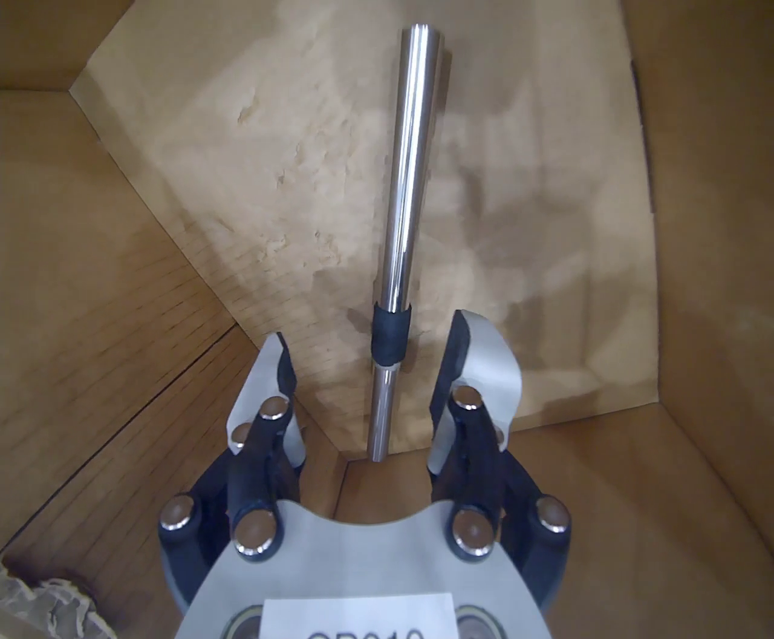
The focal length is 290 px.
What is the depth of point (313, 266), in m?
0.156
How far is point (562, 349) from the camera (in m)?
0.155
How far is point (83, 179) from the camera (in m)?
0.126
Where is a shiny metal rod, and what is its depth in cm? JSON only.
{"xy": [401, 181], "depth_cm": 11.1}
